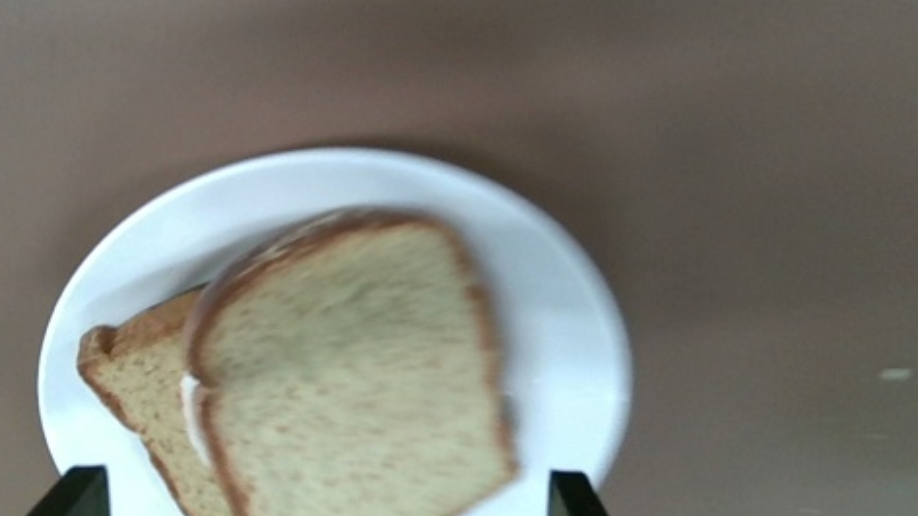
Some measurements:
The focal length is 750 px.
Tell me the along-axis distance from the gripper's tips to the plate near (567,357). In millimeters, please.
Estimated 126 mm.
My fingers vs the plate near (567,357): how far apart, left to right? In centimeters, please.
Just about 8.3 cm right.
